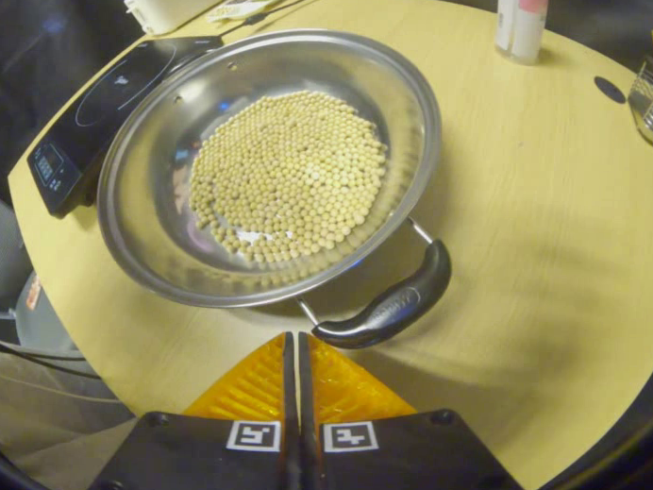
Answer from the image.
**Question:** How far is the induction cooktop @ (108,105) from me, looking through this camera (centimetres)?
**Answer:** The induction cooktop @ (108,105) has a depth from the camera of 27.7 cm.

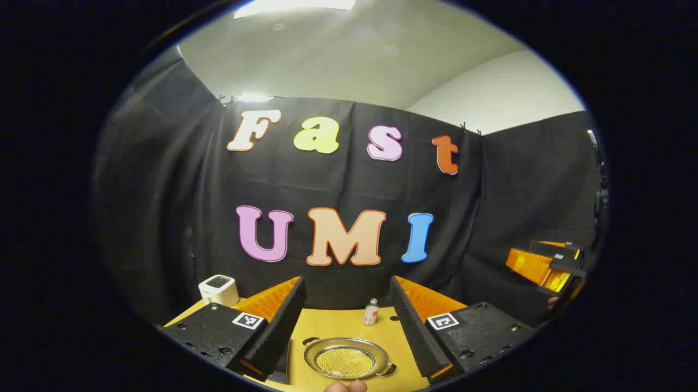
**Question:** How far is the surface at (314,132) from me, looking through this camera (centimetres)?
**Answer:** The surface at (314,132) has a depth from the camera of 84.1 cm.

